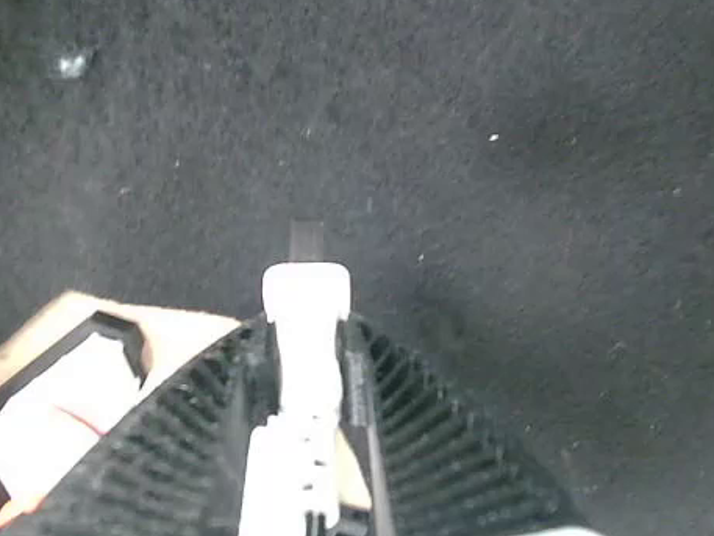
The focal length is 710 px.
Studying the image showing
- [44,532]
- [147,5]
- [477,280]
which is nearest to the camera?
[44,532]

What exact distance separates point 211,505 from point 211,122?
10.8 centimetres

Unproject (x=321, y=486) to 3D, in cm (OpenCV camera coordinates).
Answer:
(-0.6, 3.9, 12.9)

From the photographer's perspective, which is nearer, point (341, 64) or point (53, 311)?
point (341, 64)

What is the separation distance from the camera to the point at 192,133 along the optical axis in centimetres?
17.7

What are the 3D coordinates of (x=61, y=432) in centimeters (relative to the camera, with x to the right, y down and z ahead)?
(-9.6, 5.3, 23.1)

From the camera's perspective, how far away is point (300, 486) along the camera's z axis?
0.128m

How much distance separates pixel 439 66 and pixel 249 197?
5.9 centimetres

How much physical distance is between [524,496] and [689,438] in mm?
152

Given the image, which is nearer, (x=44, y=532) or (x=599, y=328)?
(x=44, y=532)

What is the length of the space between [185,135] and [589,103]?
98mm

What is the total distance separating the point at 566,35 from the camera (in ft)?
0.519

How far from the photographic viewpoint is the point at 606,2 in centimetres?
15.5

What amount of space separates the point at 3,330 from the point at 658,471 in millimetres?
207

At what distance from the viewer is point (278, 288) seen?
0.128m

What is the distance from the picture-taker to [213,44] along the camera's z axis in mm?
164

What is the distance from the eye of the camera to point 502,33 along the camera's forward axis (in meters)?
0.159

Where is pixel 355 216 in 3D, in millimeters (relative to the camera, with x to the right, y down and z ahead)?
(0, -14, 186)

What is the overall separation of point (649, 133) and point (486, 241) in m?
0.046

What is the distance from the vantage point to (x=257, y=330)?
125 mm

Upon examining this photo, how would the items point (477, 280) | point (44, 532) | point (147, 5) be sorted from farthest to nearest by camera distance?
point (477, 280), point (147, 5), point (44, 532)

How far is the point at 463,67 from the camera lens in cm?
16.3

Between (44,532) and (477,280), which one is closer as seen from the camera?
(44,532)
